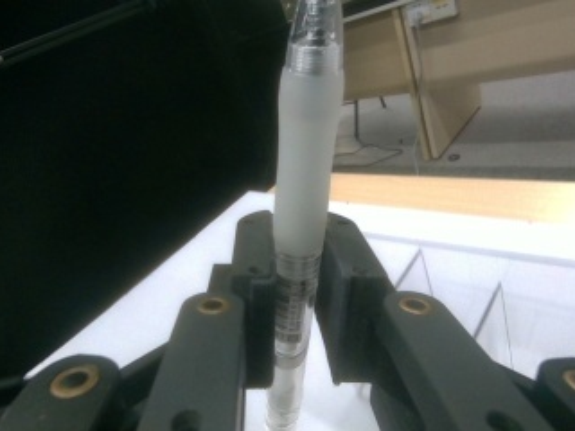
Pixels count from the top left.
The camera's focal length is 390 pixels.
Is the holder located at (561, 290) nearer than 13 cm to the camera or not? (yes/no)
no
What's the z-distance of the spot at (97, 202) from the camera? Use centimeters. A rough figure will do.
115
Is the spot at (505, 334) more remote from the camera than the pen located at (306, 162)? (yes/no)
yes
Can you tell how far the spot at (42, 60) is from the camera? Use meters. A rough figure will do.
1.04
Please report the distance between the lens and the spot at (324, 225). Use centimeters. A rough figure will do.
8
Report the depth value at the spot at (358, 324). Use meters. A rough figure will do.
0.08
